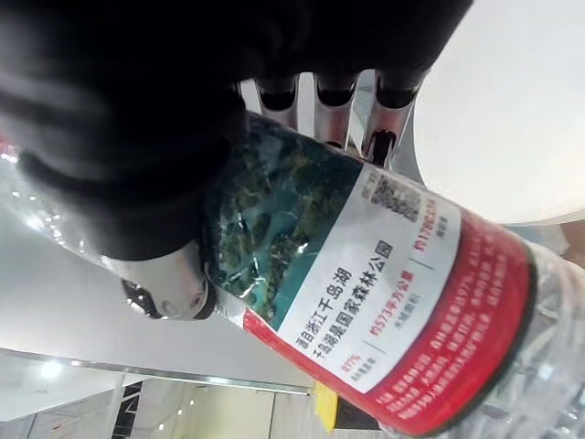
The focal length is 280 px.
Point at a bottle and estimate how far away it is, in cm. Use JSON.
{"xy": [441, 322], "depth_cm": 6.7}
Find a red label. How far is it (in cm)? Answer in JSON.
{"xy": [452, 365], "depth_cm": 6.7}
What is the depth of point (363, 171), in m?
0.079
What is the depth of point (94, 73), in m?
0.040
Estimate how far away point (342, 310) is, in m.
0.071
